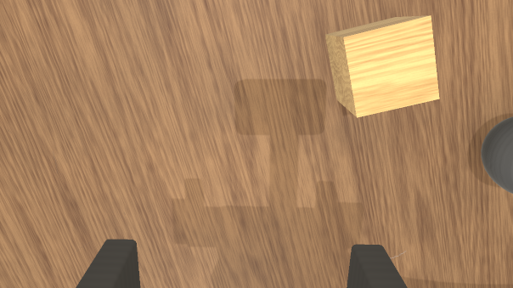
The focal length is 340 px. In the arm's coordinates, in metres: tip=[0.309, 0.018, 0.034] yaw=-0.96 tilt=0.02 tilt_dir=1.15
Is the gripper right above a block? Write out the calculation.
Block: at (384, 64)
Spot straight below the gripper: (246, 152)
Gap right in the image ≈ 0.058 m
Gap up in the image ≈ 0.056 m
Image right, in the arm's axes = (cos(yaw), sin(yaw)) = (cos(-0.96), sin(-0.96)) = (0.574, -0.819)
Image up, in the arm's axes = (-sin(yaw), cos(yaw)) = (0.819, 0.574)
Move = gap right × image right + gap up × image up = 0.058 × (0.574, -0.819) + 0.056 × (0.819, 0.574) = (0.079, -0.015) m
Target = tip + move = (0.309, 0.018) + (0.079, -0.015) = (0.388, 0.003) m
Distance to move = √(0.079² + (-0.015)²) = 0.080 m
Lined up (within 0.02 m)? 0.080 ≥ 0.02, so no
